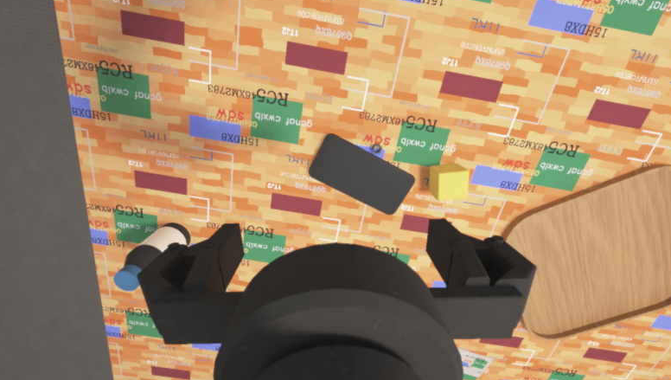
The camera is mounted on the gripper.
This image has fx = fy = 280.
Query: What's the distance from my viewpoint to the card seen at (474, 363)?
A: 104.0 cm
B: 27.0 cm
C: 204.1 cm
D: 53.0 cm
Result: D: 53.0 cm
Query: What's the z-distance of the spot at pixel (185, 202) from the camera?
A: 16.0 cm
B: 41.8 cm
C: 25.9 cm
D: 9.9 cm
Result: B: 41.8 cm
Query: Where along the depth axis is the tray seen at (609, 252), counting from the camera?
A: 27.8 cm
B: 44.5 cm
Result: B: 44.5 cm
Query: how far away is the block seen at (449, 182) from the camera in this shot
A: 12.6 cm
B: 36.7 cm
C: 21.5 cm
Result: B: 36.7 cm
